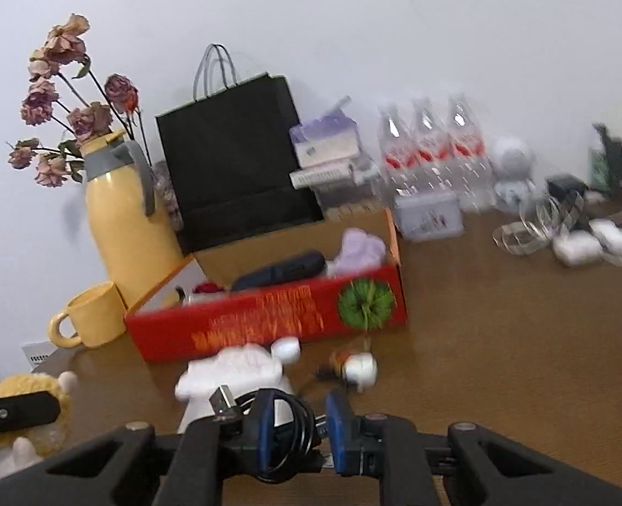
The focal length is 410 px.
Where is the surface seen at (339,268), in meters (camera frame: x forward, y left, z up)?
(0.505, -0.035, -0.019)

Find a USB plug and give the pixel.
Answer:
(224, 399)

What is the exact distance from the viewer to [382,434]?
8.8 centimetres

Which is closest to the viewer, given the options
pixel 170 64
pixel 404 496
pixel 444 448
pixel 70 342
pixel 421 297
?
pixel 404 496

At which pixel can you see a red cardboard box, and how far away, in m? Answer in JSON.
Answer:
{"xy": [276, 319], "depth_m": 0.409}

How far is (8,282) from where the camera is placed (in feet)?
3.54

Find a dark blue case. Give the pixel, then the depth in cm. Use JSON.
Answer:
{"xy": [279, 269], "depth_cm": 55.8}

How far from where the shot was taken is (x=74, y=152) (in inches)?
28.21

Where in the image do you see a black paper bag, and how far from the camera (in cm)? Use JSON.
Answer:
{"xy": [237, 153], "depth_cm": 68.1}

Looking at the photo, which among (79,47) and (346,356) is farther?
(79,47)

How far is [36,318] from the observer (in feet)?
3.61

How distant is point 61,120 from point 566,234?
3.425 ft

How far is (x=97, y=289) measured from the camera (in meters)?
0.62

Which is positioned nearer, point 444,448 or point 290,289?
point 444,448

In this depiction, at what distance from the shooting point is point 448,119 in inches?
26.27

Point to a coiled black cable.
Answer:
[293, 427]

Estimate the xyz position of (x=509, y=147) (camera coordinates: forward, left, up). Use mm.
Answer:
(620, -335, 187)

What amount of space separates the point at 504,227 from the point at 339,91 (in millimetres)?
374

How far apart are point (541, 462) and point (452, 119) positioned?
0.69m

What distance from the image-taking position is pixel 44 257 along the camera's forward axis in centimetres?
100.2

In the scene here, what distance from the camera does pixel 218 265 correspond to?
644 mm

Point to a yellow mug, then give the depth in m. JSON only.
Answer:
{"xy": [94, 319], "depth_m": 0.560}

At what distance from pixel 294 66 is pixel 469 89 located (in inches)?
12.55
